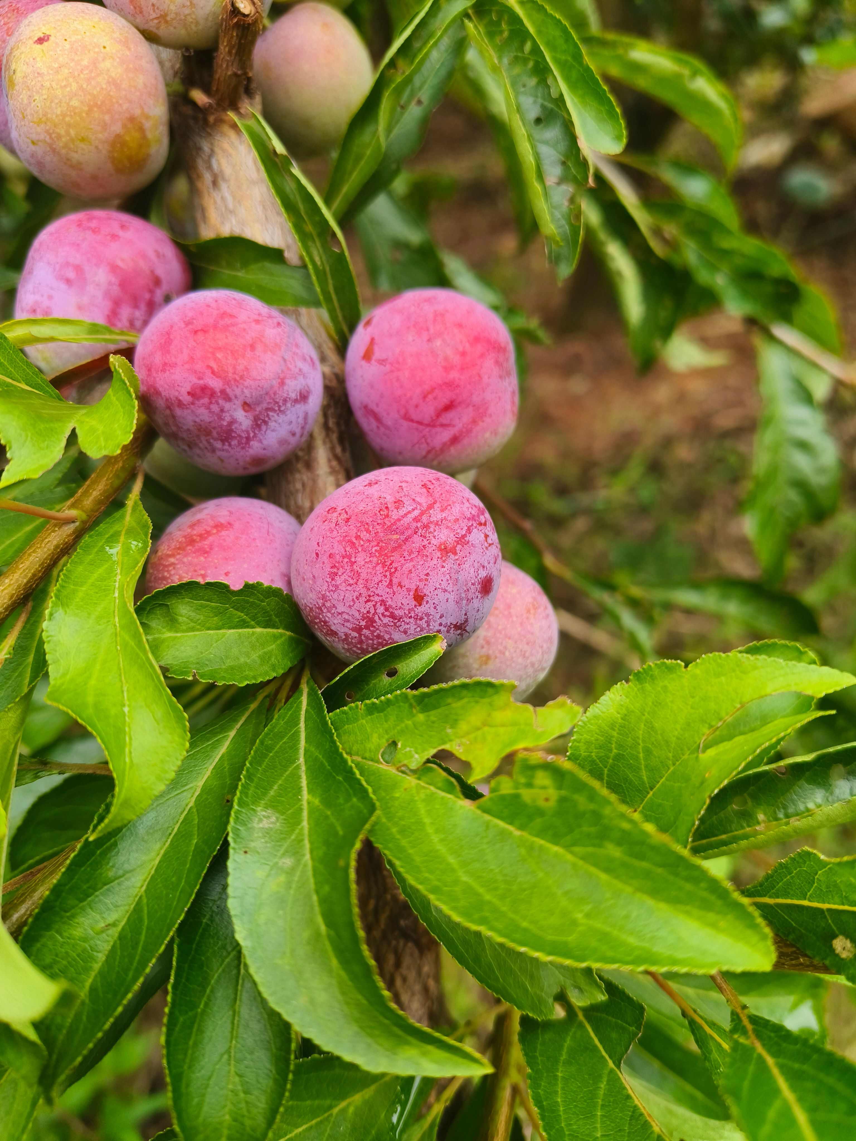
Across, is the serrated leaf at (561, 874) bigger than 9 cm? (yes/no)
no

For my lab report, what is the width of the ripe plum with speckles at (396, 562), in centimeters? A rough figure will do. Digits only.
4

What's your best estimate of how long the serrated leaf at (561, 874) is, in centimeters? A rough figure will do. Digits only.
9

Can you tell how far the serrated leaf at (561, 874) is from the camera, in centimeters? A rough figure will do. Digits only.
20

